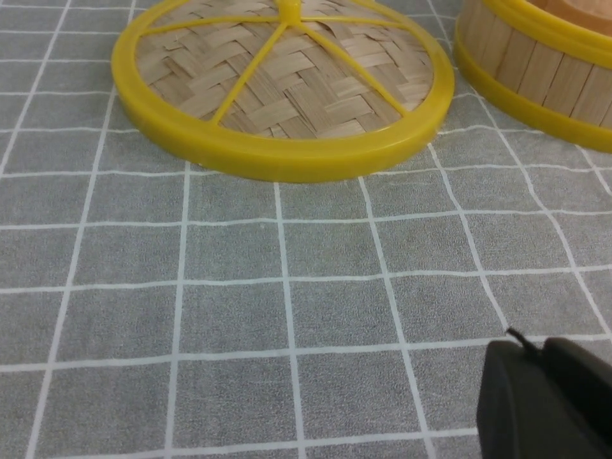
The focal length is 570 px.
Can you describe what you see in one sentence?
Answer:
A round woven lid with a yellow rim lies on a grey cloth with a white grid pattern, next to part of a round wooden container with yellow bands, and a dark gripper part shows at the lower right.
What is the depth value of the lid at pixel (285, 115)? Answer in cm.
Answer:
31.2cm.
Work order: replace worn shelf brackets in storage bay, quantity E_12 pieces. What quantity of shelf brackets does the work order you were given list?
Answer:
The work order lists E_12 pieces.
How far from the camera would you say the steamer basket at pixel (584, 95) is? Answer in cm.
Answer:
33.8cm.
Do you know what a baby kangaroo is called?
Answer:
A joey
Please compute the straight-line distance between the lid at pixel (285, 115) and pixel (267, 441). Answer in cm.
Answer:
17.4cm.
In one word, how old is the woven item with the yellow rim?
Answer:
Unknown
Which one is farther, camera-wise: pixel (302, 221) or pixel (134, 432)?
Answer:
Pixel (302, 221).
